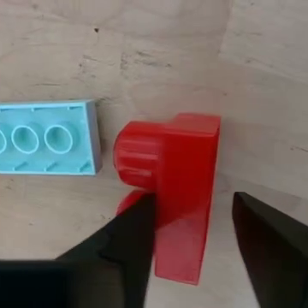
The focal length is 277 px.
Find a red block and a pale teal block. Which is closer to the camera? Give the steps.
Red block: at (178, 193), depth ≈ 9.4 cm
Pale teal block: at (25, 138), depth ≈ 11.9 cm
Depths: 9.4 < 11.9
Answer: red block
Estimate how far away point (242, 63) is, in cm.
10.7
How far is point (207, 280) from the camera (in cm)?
14.5
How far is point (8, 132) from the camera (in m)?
0.120
